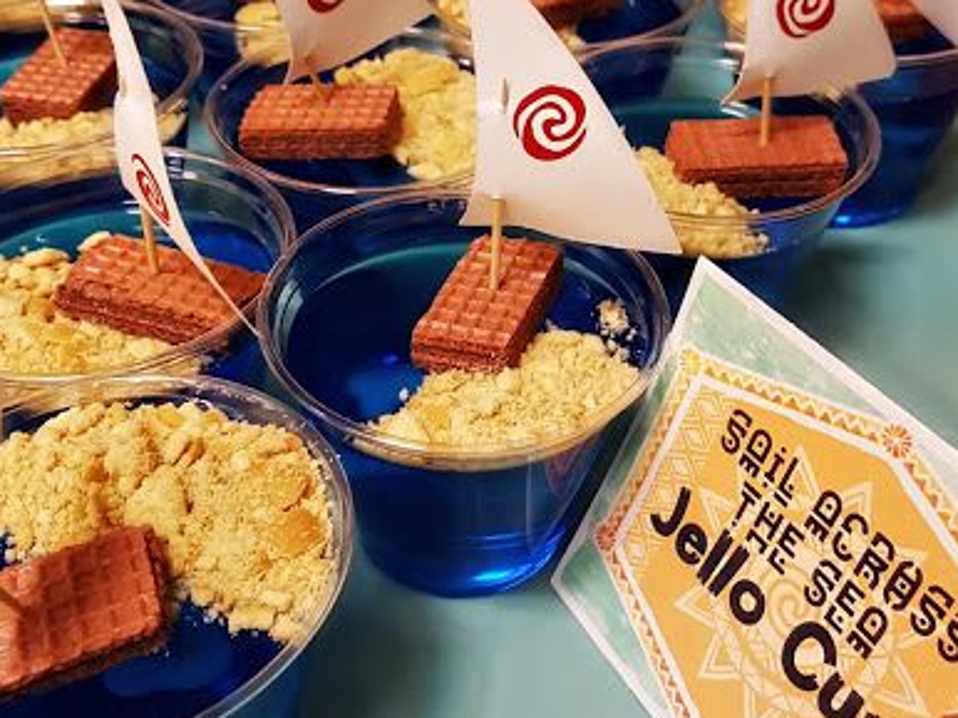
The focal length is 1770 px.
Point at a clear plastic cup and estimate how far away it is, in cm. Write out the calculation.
Position in the image: (368, 371)
Opposite edges: (328, 222), (542, 565)
Size in the image = √((542 − 328)² + (565 − 222)²) = 404 px
True size ≈ 9.0 cm
Distance from the camera = focal length × true size / size in the image = 1770 × 9.0 / 404 = 39.4 cm
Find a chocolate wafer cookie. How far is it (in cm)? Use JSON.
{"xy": [35, 629], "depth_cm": 32.7}
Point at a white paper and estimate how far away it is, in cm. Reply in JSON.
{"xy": [547, 127], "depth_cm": 36.4}
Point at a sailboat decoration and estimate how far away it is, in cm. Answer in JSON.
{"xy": [800, 3], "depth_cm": 42.6}
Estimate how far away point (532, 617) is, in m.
0.38
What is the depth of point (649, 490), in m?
0.37
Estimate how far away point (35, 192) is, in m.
0.45
